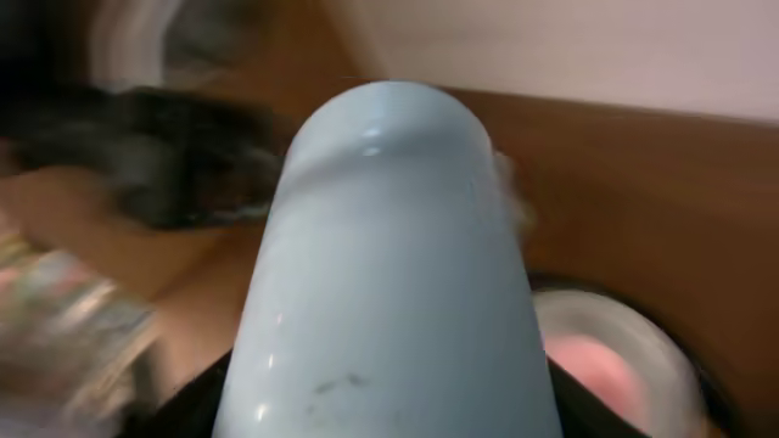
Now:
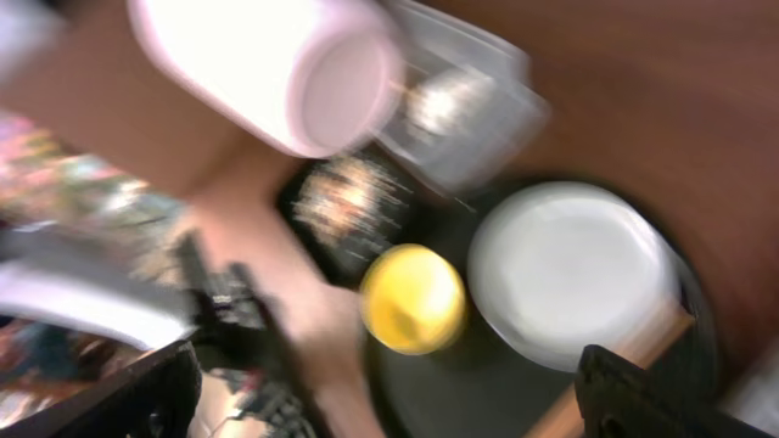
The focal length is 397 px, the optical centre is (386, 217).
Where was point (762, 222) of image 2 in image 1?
[735, 303]
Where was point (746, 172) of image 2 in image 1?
[706, 255]
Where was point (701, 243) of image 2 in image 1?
[682, 329]
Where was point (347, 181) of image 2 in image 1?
hidden
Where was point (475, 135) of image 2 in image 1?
hidden
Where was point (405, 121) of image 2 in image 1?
hidden
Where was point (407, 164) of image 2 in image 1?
hidden
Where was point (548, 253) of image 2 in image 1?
hidden
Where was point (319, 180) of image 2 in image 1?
hidden
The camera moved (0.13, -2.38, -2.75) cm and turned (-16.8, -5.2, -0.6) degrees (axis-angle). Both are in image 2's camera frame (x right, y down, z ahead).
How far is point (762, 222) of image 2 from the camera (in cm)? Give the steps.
Same point in image 1: (735, 303)
Lens distortion: small
Without the rotation = (735, 303) rotated by (16.8, 5.2, 0.6) degrees = (795, 192)
Disparity in x = 795 - 762 = 33 px
Pixels from centre = 795 - 386 = 409 px
Depth = (focal length * move right - pixels from centre * move ahead) / disparity = (397 * 0.13 - 409 * (-2.75)) / 33 = (51.61 - (-1124.75)) / 33 = 1176.36 / 33 = 35.6 cm
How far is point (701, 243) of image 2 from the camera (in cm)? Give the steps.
Same point in image 1: (682, 329)
Lens distortion: small
Without the rotation = (682, 329) rotated by (16.8, 5.2, 0.6) degrees = (728, 217)
Disparity in x = 728 - 701 = 27 px
Pixels from centre = 728 - 386 = 342 px
Depth = (focal length * move right - pixels from centre * move ahead) / disparity = (397 * 0.13 - 342 * (-2.75)) / 27 = (51.61 - (-940.5)) / 27 = 992.11 / 27 = 36.7 cm
